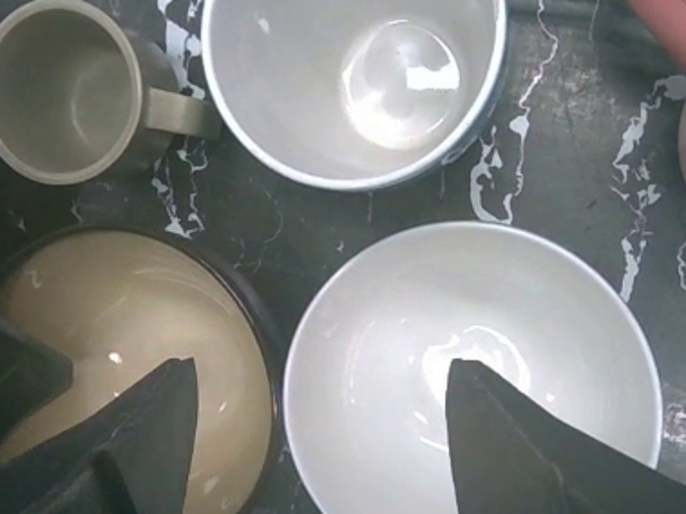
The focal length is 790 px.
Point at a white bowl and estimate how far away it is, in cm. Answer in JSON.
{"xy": [505, 324], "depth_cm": 24.9}
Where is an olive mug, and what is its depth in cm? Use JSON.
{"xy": [67, 87], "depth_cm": 31.9}
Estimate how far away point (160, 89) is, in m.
0.29
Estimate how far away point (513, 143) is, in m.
0.30
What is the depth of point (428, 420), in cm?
25.9
